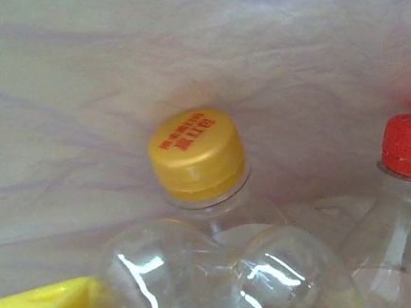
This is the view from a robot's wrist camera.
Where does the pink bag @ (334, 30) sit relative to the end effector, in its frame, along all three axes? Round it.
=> 1 inch to the right, 2 inches up, 2 inches forward
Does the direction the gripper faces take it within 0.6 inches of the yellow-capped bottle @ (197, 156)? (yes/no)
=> No
